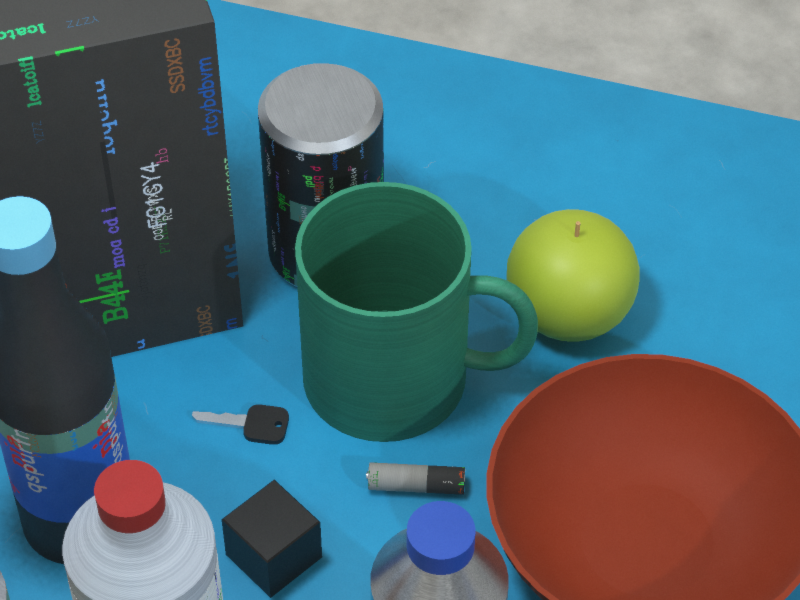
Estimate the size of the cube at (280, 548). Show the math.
Physical span ~ 4.7 cm
Opposite edges: (244, 502), (300, 573)
Span in pixels = sqrt((300 - 244)**2 + (573 - 502)**2) = 90 px
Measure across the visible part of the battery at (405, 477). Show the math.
Physical span ~ 5.1 cm
Opposite edges: (366, 475), (464, 480)
Span in pixels = sqrt((464 - 366)**2 + (480 - 475)**2) = 98 px
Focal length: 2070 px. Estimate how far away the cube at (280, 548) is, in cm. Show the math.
Depth = focal length * physical span / span in pixels = 2070 * 4.7 / 90 = 108.1 cm
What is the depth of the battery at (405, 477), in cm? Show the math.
Depth = focal length * physical span / span in pixels = 2070 * 5.1 / 98 = 107.7 cm
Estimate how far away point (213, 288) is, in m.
1.113
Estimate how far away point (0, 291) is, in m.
0.908
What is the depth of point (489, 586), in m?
0.919
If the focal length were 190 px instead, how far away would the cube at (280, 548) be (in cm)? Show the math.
Depth = focal length * physical span / span in pixels = 190 * 4.7 / 90 = 9.9 cm
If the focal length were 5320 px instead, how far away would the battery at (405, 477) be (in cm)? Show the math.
Depth = focal length * physical span / span in pixels = 5320 * 5.1 / 98 = 276.9 cm
